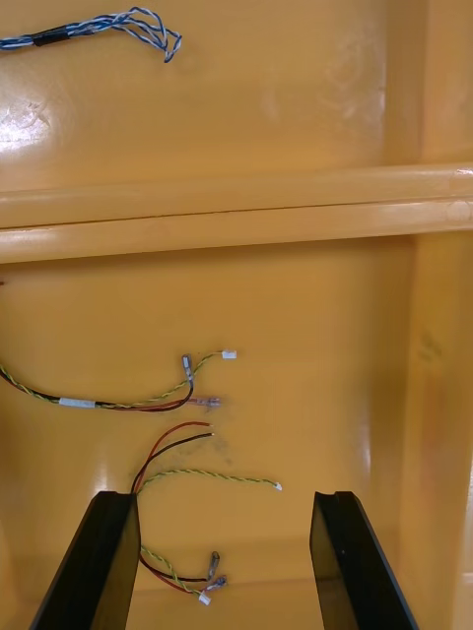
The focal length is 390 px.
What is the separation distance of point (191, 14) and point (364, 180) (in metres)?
0.14

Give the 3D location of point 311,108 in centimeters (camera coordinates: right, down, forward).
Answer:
(4.8, -11.9, 22.3)

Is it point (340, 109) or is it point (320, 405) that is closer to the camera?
point (340, 109)

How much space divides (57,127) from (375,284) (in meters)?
0.21

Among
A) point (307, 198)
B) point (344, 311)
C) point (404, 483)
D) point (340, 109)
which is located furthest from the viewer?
point (404, 483)

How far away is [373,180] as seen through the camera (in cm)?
17.1

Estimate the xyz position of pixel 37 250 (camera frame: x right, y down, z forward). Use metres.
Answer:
(-0.086, -0.029, 0.175)

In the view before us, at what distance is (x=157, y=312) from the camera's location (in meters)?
0.25

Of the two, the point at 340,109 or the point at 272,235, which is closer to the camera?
the point at 272,235

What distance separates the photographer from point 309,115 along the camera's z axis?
223 millimetres

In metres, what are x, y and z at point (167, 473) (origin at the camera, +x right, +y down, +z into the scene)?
(-0.044, 0.114, 0.277)

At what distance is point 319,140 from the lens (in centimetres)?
22.7

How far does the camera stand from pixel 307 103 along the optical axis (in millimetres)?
222

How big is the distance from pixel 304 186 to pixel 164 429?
18.5 centimetres

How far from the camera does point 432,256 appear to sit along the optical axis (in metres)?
0.23

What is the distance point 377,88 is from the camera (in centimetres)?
22.1

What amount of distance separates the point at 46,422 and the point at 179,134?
0.679ft

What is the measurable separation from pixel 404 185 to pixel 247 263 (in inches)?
3.96

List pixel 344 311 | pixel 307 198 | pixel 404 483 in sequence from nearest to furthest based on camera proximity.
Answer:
pixel 307 198
pixel 344 311
pixel 404 483

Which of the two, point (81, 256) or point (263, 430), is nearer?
point (81, 256)

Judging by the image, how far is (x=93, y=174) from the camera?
22.7 cm

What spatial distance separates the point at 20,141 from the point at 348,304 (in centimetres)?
22.1

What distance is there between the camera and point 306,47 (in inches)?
8.43
